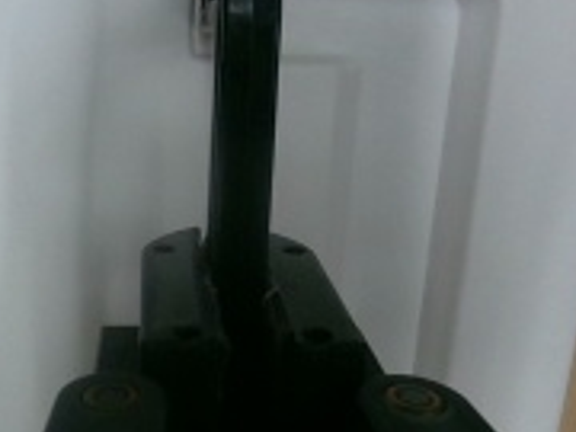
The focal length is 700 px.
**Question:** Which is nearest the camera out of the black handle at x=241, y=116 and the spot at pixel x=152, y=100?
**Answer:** The black handle at x=241, y=116 is nearer the lens.

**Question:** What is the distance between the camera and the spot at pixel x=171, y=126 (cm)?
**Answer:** Close to 18.9 cm.

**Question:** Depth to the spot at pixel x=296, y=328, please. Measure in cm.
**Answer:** Around 8.3 cm.

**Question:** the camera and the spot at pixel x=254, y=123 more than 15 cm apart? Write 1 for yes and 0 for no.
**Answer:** 0

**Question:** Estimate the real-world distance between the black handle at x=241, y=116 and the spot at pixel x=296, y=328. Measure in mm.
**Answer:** approx 27 mm

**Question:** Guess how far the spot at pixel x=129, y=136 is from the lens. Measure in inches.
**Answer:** 7.3 in from the camera.

